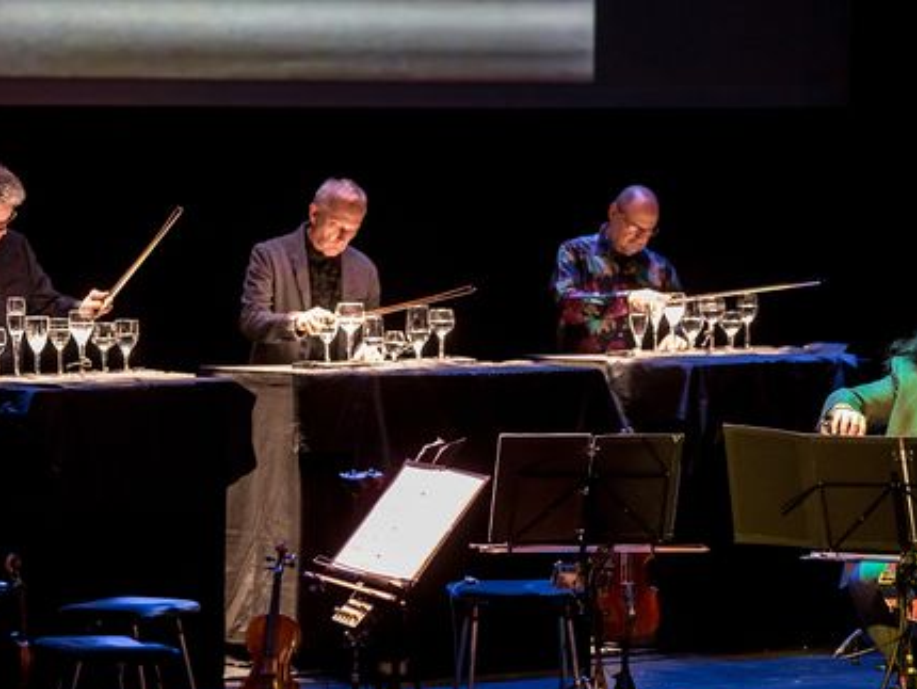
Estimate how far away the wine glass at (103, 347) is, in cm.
1328.4
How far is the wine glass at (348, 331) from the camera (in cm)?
1400.7
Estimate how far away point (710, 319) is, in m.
15.029
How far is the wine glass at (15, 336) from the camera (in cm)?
1294.8
